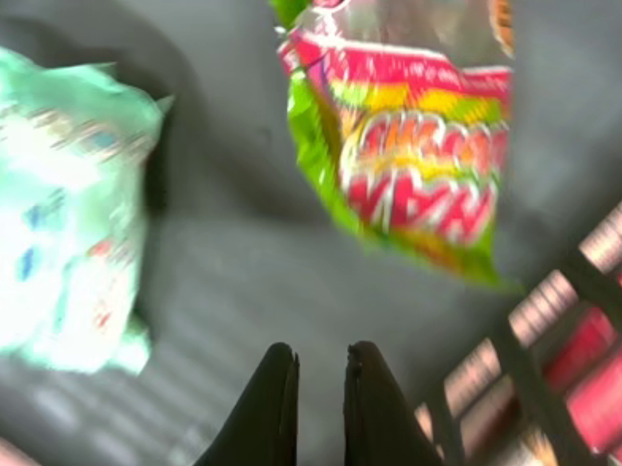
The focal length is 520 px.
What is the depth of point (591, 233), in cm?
18.6
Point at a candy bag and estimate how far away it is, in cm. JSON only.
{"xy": [38, 306], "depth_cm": 18.4}
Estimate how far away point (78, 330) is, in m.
0.190
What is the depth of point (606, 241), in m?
0.175
